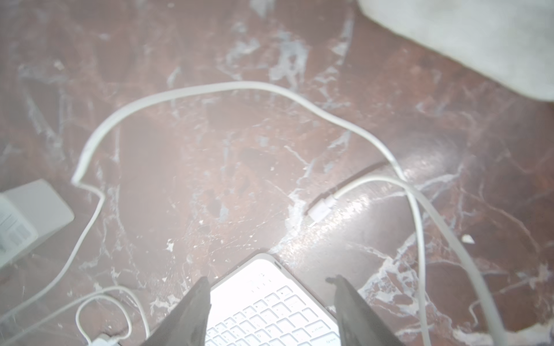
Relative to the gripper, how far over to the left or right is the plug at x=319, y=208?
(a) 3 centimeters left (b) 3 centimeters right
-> (b)
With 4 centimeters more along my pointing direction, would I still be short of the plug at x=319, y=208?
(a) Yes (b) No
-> (a)
